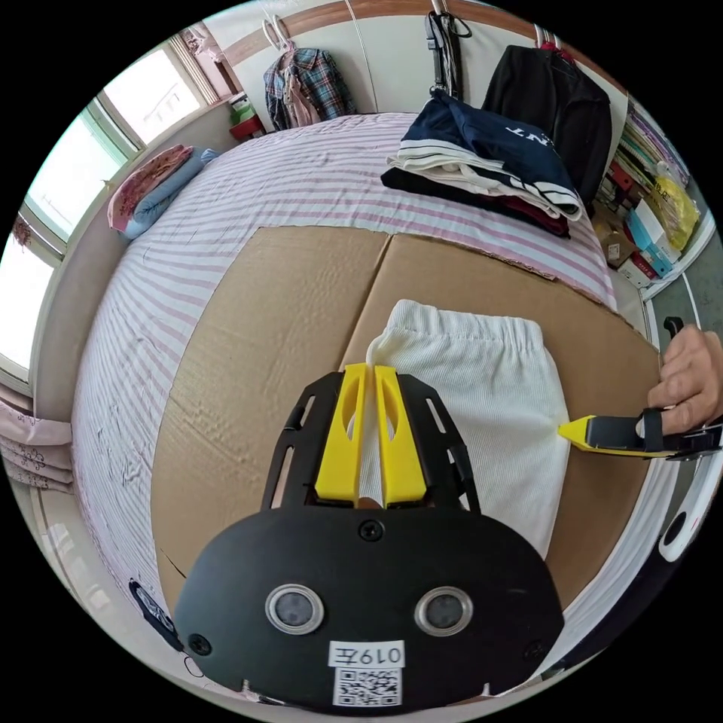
**Do you think the point at <425, 347> or the point at <195, 362> is closer to the camera?
(A) the point at <425, 347>
(B) the point at <195, 362>**
(A) the point at <425, 347>

**How far away does the point at <295, 374> sit from the point where this was shot?
(A) 166 millimeters
(B) 263 millimeters**
(B) 263 millimeters

**Find which of the point at <309, 233> and the point at <429, 303> lies farther from the camera.
(A) the point at <309, 233>
(B) the point at <429, 303>**
(A) the point at <309, 233>

